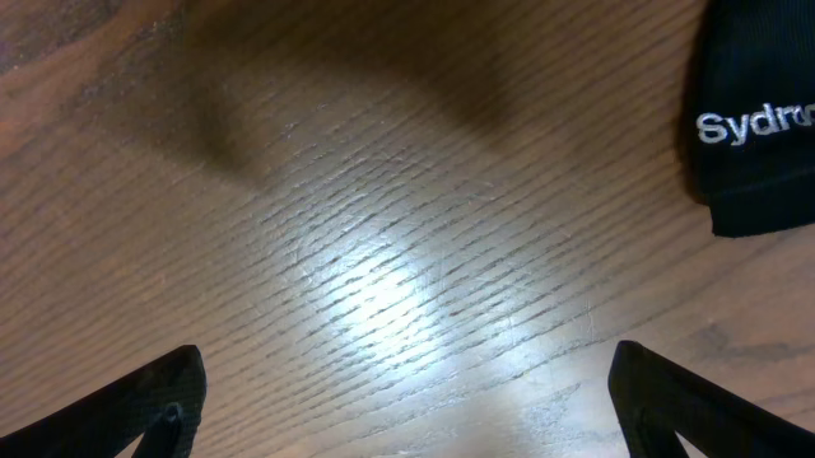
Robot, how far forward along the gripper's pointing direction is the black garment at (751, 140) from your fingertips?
0.050 m from the fingertips.
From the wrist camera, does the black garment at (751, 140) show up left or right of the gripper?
Easy: right.
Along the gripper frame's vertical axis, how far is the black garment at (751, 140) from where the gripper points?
Move 0.044 m up.
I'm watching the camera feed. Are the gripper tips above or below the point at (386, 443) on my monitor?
In the photo, the gripper tips are above the point at (386, 443).
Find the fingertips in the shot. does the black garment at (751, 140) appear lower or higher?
The black garment at (751, 140) is higher in the shot.
